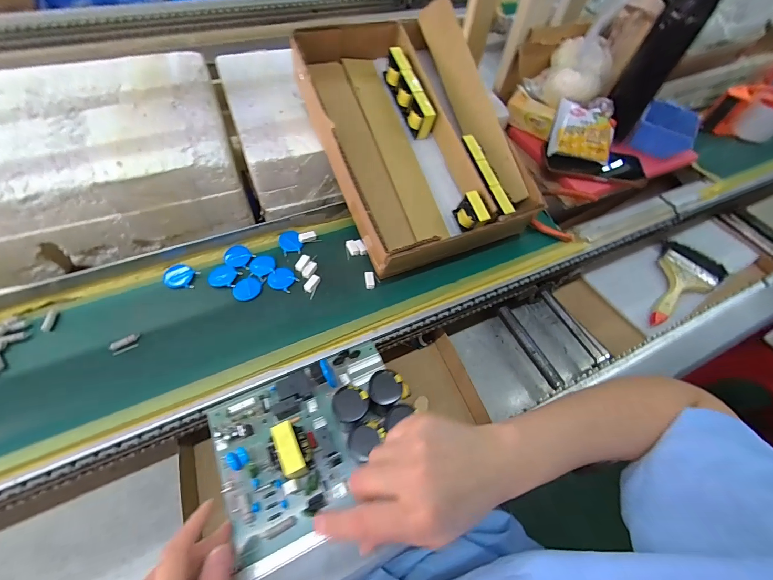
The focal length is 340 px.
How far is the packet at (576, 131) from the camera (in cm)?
53.9
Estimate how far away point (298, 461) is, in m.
0.294
